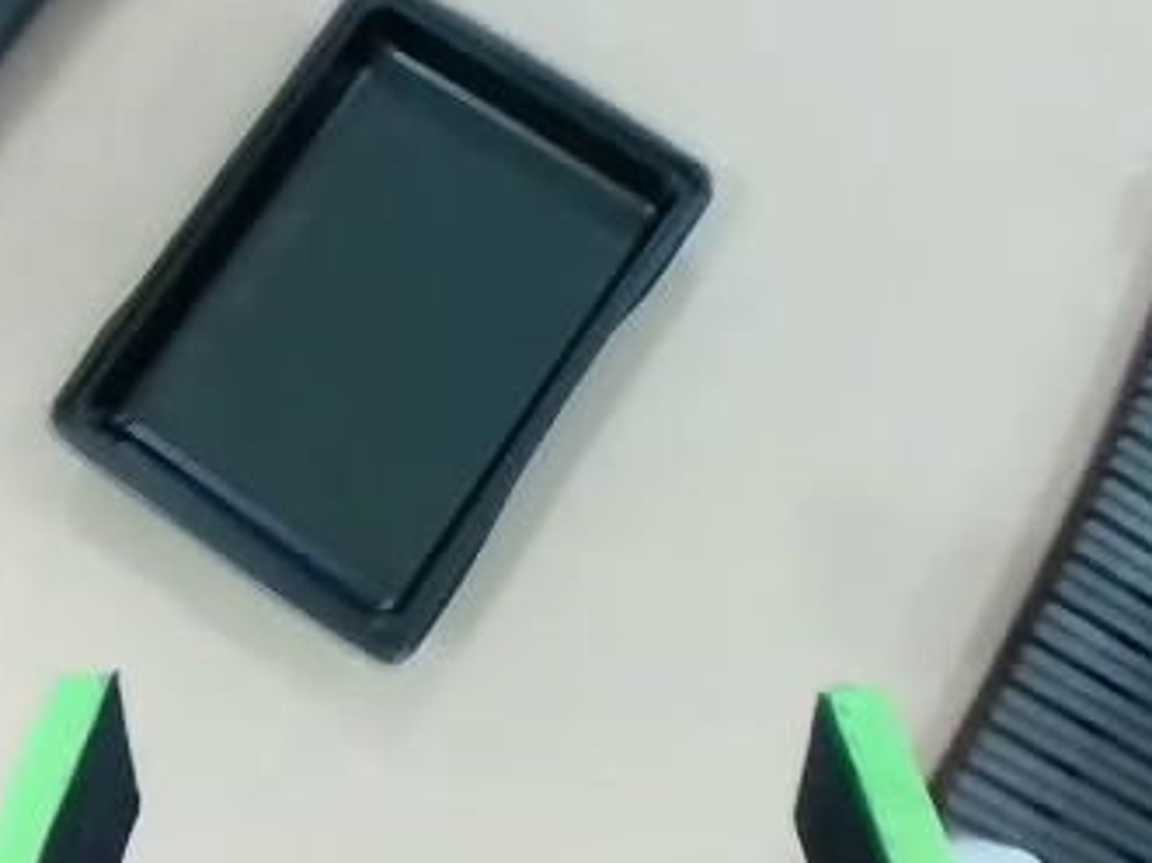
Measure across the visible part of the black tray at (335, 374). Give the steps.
Physical span ~ 18.6 cm
Opposite edges: (221, 548), (536, 64)
Apparent span = sqrt((536 - 221)**2 + (548 - 64)**2) = 577 px
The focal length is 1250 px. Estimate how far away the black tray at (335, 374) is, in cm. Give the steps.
Distance from the camera = focal length * physical span / apparent span = 1250 * 18.6 / 577 = 40.3 cm
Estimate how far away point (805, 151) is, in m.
0.42
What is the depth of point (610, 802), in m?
0.39
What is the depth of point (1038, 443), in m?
0.40
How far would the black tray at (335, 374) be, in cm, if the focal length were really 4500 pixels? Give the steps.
Distance from the camera = focal length * physical span / apparent span = 4500 * 18.6 / 577 = 145.1 cm
